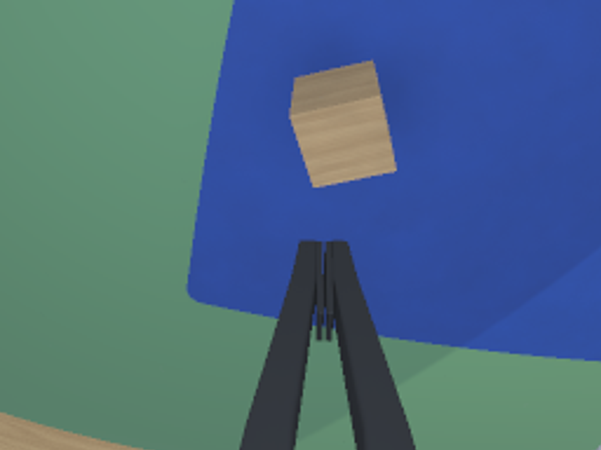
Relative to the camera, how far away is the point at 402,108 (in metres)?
0.306

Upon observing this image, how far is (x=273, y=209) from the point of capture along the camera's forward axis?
36.2 cm

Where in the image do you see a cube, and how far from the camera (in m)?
(341, 125), 0.263 m

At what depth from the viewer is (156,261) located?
1.321 ft

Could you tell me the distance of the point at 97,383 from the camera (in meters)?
0.537

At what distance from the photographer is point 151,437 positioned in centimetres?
61.5

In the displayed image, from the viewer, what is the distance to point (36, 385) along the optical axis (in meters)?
0.559
